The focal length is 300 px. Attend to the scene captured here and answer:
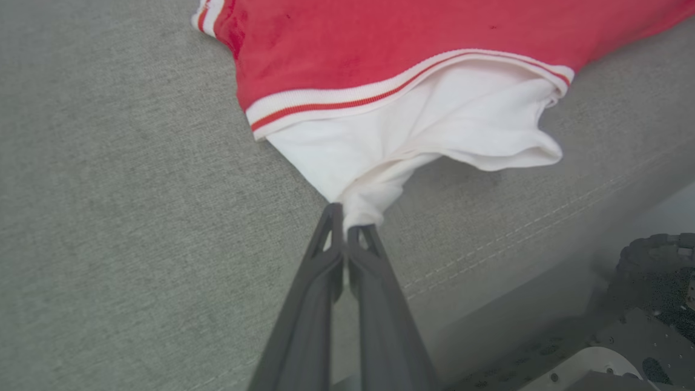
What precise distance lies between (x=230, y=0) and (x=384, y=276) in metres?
0.180

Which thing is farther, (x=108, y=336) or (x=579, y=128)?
(x=579, y=128)

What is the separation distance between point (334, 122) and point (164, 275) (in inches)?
4.22

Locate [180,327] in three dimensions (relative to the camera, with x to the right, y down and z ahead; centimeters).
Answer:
(-7.4, 5.8, 13.3)

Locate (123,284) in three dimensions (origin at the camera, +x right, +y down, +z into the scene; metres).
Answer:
(-0.102, 0.041, 0.137)

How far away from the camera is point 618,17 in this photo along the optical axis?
157 millimetres

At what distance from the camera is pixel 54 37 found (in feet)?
0.579

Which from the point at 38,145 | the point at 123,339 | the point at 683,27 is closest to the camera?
the point at 123,339

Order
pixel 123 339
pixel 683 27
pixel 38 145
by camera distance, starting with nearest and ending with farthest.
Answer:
pixel 123 339 < pixel 38 145 < pixel 683 27

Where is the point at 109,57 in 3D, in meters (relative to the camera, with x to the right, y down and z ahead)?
(-0.137, -0.080, 0.169)

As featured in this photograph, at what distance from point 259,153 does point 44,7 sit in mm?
193

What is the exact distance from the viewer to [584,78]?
0.557 feet

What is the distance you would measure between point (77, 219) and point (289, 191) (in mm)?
103

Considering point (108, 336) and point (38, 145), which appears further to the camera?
point (38, 145)

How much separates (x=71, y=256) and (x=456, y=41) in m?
0.222

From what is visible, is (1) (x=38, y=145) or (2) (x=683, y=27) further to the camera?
(2) (x=683, y=27)

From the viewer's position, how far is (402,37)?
16.1cm

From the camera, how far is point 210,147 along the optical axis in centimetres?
15.3

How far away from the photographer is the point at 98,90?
0.162m

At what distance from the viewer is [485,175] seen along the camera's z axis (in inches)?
6.15

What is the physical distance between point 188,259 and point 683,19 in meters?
0.343

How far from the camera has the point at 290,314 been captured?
6.5 centimetres

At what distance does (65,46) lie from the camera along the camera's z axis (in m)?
0.173
